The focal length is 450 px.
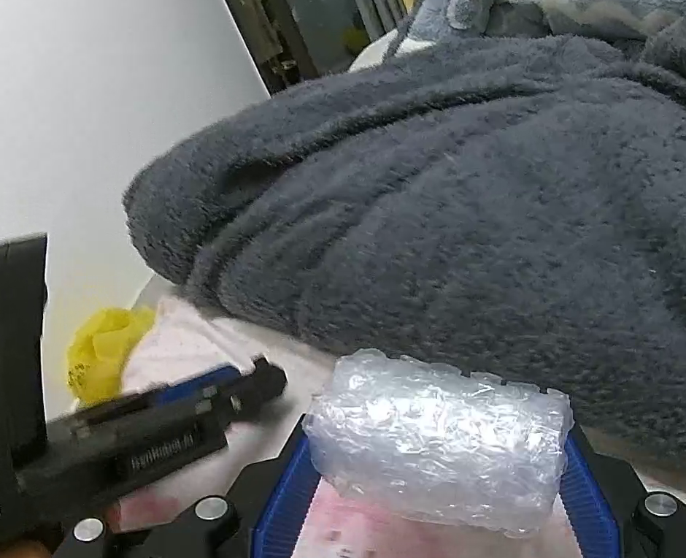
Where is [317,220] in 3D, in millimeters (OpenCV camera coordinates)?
(-14, -31, 237)

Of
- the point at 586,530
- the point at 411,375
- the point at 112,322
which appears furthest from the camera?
the point at 112,322

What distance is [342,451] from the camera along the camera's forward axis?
100 millimetres

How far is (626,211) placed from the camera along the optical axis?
13.8 cm

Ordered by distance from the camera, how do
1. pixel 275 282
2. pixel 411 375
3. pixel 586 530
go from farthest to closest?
pixel 275 282
pixel 411 375
pixel 586 530

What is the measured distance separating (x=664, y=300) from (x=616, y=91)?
130 millimetres

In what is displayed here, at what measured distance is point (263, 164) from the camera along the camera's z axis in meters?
0.293

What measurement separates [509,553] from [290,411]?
0.443ft

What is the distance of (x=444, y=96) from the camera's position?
0.255 metres

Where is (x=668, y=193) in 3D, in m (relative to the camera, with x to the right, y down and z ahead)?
(0.114, -0.033, 0.127)

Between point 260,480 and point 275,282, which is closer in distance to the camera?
point 260,480

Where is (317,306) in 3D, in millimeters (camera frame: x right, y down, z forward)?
(-13, 14, 226)

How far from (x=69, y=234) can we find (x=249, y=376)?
1.270 meters

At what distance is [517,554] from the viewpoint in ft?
0.417

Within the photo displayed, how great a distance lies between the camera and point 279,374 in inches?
8.78

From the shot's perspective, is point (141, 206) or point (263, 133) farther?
point (141, 206)

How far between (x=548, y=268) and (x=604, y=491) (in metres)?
0.092

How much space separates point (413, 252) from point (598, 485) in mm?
127

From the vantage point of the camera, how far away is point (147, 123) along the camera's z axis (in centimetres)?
152.9

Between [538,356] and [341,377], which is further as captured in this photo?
[538,356]

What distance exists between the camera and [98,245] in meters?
1.281

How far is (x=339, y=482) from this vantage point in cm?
10.2

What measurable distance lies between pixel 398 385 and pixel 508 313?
6.2 cm
